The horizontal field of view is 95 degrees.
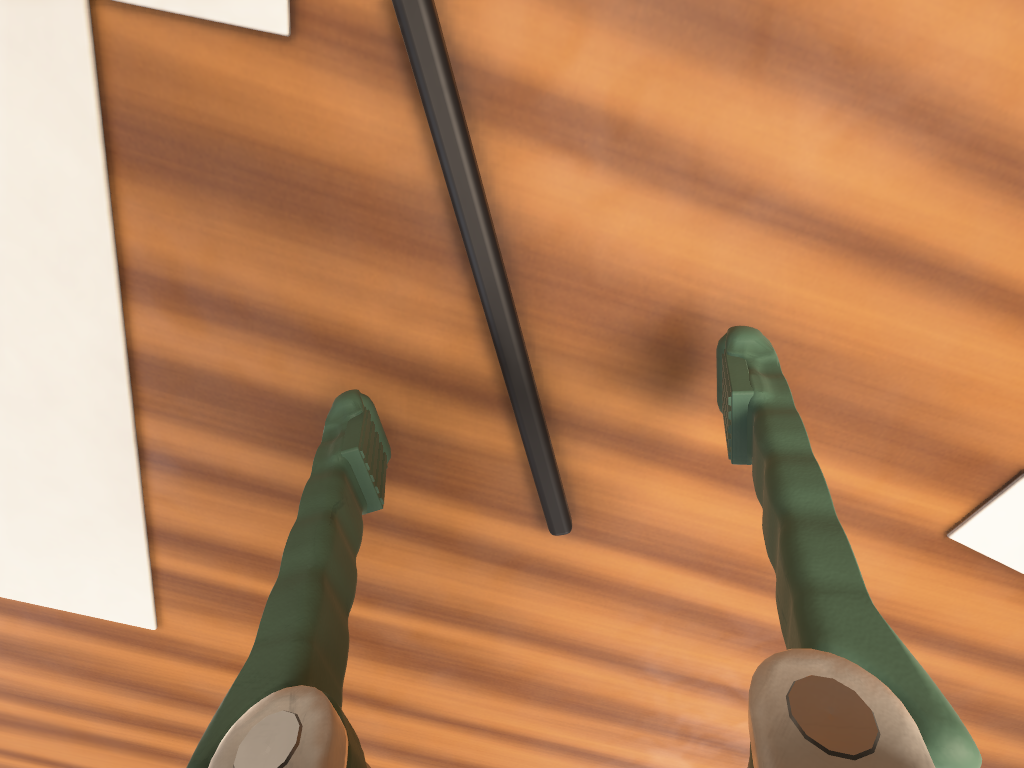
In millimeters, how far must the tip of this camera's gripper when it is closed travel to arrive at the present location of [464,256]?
62

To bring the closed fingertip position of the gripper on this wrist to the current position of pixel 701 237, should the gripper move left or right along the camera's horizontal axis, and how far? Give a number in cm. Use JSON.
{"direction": "right", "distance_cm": 6.0}

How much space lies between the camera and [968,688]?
277 millimetres

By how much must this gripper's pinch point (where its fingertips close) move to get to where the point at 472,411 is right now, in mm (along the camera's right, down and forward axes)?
(-29, 8, 35)

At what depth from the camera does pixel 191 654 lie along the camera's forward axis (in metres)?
0.301

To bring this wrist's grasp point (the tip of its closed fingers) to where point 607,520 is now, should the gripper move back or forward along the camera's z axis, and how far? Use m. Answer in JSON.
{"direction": "forward", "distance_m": 0.059}

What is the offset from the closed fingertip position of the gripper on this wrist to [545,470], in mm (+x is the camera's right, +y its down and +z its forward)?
(4, 34, 33)

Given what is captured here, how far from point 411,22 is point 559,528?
204 mm

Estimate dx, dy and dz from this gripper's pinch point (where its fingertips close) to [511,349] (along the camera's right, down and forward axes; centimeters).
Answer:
(-1.1, -1.8, 0.8)

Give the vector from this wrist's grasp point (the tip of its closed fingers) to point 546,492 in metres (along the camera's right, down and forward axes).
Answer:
(0.005, 0.045, 0.038)

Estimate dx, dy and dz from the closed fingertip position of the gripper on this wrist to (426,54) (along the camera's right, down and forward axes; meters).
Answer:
(-0.037, -0.106, -0.033)

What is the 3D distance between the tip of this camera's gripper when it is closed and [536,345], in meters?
0.029

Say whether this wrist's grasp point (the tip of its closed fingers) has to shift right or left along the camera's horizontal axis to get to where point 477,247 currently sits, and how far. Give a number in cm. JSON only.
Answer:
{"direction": "left", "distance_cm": 2.4}

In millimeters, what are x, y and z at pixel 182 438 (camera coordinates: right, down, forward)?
(-160, 26, 226)

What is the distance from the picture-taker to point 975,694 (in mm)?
279

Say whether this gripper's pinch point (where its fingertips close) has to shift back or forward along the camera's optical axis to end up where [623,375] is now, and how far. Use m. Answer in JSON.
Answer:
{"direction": "forward", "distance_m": 0.023}

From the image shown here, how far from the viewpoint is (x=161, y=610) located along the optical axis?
28.4 centimetres

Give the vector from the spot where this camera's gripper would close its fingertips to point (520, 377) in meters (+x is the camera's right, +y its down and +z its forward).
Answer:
(-0.008, -0.007, 0.013)
